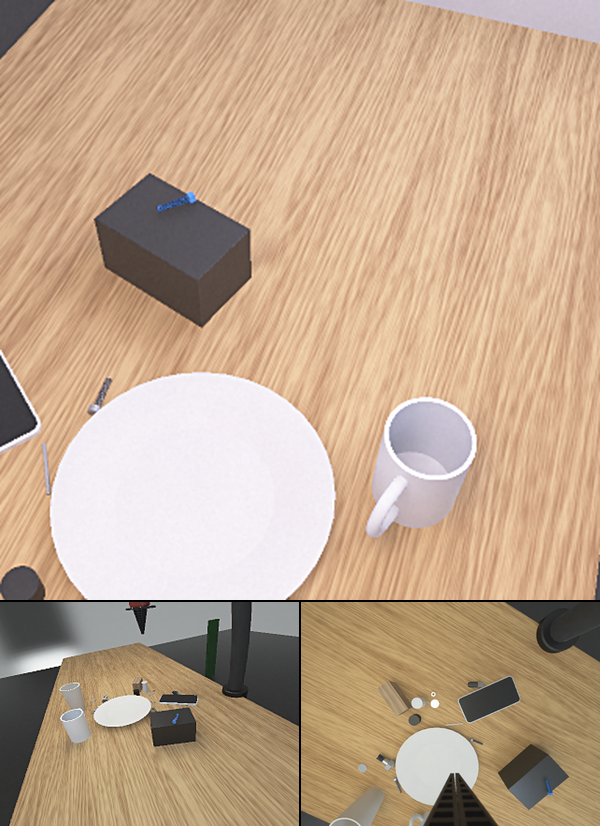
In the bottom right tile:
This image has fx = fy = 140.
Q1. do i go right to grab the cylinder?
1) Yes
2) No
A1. 2) No

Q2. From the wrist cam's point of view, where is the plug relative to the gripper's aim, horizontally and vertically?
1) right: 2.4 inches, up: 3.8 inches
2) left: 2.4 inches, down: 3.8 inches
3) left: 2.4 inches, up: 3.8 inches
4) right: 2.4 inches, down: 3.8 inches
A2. 1) right: 2.4 inches, up: 3.8 inches

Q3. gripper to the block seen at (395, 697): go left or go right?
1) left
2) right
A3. 1) left

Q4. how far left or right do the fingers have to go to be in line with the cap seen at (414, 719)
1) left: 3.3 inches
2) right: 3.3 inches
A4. 1) left: 3.3 inches

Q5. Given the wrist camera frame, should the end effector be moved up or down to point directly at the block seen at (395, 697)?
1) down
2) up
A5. 2) up

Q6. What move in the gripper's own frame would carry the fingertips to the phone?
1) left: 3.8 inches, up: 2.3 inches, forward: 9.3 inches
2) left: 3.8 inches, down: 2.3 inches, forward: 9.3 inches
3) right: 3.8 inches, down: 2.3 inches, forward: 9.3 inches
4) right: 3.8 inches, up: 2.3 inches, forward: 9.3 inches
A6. 4) right: 3.8 inches, up: 2.3 inches, forward: 9.3 inches

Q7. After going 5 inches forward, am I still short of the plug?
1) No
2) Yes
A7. 2) Yes

